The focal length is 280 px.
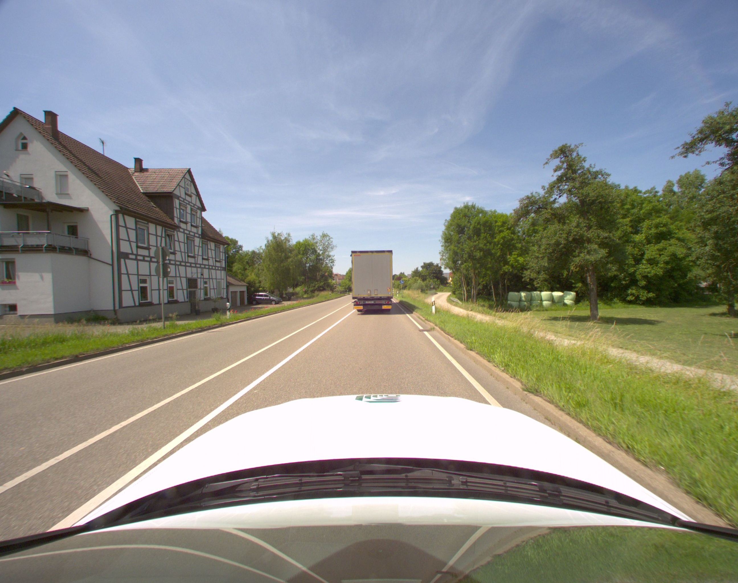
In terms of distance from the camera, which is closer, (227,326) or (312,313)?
(227,326)

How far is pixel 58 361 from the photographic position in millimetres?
6133

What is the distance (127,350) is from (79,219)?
18.4 meters

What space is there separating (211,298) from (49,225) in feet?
44.3

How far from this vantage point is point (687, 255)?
15.3m

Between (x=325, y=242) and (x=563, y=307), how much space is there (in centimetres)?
5500

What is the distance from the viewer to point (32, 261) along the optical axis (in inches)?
652

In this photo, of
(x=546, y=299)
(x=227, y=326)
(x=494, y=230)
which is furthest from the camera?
(x=546, y=299)

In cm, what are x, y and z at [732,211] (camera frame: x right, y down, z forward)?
(1712, -370, 1320)

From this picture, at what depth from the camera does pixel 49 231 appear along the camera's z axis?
61.4ft

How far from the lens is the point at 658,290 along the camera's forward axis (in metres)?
38.6

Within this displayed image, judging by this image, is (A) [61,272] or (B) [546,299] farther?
(B) [546,299]

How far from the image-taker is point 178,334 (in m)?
9.91

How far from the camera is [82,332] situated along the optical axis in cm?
871

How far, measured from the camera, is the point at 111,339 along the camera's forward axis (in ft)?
26.6

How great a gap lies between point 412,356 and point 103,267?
23.4m

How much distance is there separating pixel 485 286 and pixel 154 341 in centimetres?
4945

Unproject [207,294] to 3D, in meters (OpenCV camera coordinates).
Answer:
(-18.62, 0.51, 30.93)

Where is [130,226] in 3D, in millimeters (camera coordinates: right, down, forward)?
(-18040, -4620, 20425)

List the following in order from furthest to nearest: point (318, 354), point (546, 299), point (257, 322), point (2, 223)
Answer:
point (546, 299) > point (2, 223) > point (257, 322) > point (318, 354)

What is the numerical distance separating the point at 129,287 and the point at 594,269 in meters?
36.5

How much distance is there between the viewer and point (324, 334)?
31.9 ft

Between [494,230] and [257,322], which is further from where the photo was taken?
[494,230]
